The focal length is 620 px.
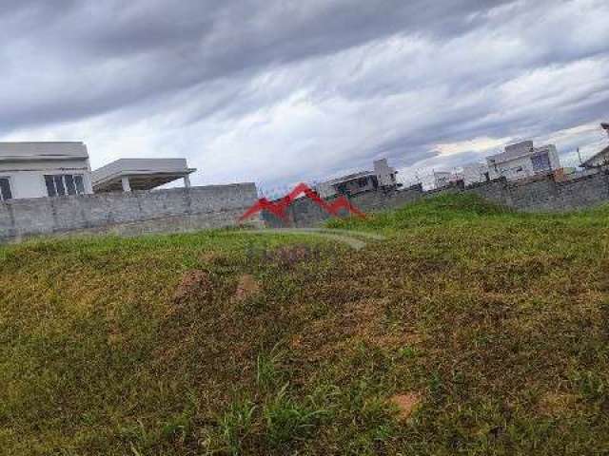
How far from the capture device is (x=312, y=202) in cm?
3647

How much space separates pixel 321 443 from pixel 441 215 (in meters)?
21.1

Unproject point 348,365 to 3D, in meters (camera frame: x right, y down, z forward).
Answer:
(0.56, 1.74, 7.84)

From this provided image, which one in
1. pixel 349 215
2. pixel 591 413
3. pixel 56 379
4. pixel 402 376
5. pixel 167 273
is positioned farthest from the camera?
pixel 349 215

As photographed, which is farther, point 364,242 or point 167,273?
point 364,242

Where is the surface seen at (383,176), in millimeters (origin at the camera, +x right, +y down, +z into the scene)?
(6959, -4597, 54938)

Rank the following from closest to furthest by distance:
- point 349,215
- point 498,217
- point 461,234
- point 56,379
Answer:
point 56,379, point 461,234, point 498,217, point 349,215

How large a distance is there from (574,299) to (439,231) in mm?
8124

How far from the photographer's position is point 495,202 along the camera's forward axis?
3134 cm

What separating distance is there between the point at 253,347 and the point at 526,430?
4.08m

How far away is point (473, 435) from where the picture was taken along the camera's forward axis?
6023 millimetres

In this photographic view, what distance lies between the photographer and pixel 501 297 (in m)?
9.19

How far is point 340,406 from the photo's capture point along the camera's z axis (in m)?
7.03

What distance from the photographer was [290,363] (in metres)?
8.33

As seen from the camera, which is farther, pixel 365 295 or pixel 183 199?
pixel 183 199

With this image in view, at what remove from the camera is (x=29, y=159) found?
30.4 m

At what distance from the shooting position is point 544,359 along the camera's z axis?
7172 mm

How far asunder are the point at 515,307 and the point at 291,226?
94.3 ft

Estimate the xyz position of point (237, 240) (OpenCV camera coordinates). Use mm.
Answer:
(-1899, 364, 17547)

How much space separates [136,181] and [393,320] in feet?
111

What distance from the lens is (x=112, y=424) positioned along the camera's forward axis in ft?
25.0

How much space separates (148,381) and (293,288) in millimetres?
3214

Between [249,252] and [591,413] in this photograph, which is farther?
[249,252]
